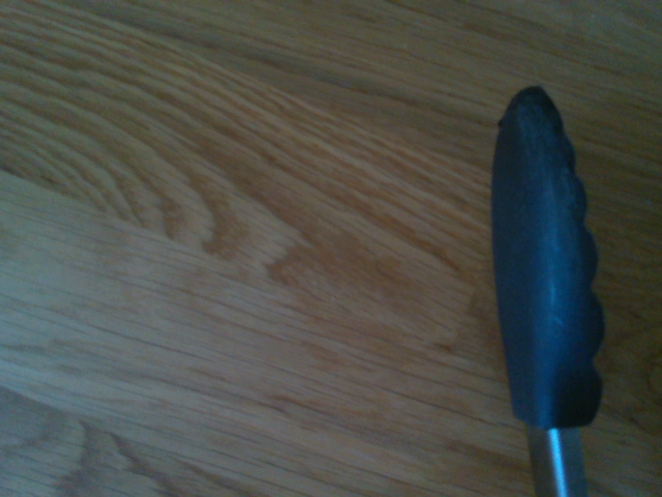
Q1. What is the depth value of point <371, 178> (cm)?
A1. approx. 17.3 centimetres

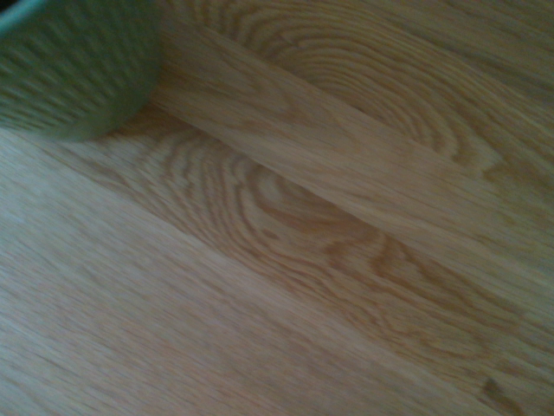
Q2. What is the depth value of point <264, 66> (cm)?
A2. approx. 28.0 centimetres

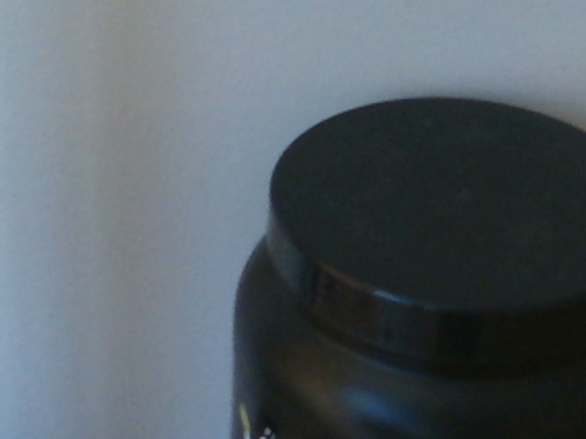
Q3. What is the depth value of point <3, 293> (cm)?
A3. approx. 44.7 centimetres

